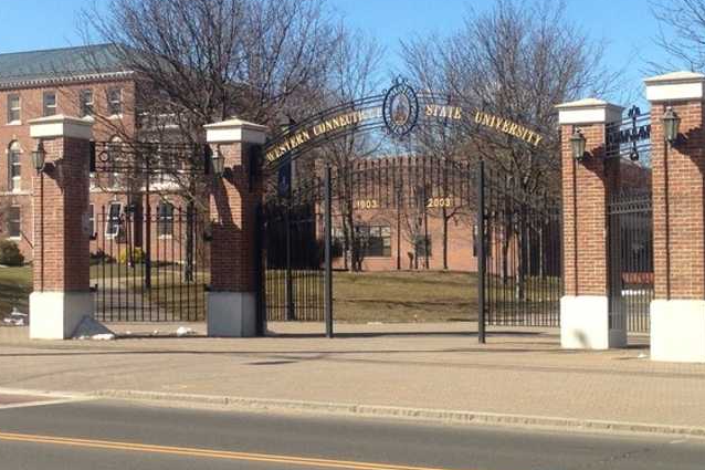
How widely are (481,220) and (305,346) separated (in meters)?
4.32

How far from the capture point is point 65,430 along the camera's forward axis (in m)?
11.1

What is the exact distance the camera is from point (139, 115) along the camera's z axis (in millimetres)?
34223

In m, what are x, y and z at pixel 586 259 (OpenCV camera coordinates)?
(4.42, 0.46, 19.69)

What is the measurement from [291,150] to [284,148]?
16cm

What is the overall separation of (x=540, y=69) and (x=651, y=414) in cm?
2394

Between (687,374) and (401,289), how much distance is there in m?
18.7

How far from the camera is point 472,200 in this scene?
27846 millimetres

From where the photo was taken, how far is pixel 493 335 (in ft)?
79.7

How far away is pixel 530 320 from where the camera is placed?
2842 cm

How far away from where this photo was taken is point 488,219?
74.9 ft

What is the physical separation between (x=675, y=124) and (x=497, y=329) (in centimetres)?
1040

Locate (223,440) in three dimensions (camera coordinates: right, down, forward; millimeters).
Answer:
(-1305, 2083, 10531)

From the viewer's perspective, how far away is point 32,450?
32.1ft

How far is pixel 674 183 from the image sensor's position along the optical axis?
1756 centimetres

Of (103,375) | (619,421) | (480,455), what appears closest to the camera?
(480,455)

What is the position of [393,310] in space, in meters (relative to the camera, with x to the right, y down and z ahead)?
(1.23, 2.24, 30.94)

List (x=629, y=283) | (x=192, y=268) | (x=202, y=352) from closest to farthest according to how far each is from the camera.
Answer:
(x=202, y=352)
(x=629, y=283)
(x=192, y=268)

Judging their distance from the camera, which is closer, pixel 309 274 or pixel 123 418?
pixel 123 418

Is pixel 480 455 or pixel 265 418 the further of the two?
pixel 265 418

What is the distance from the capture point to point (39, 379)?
15697 millimetres

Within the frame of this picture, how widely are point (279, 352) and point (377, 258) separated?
41951 mm

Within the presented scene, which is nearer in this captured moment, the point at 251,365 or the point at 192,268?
the point at 251,365
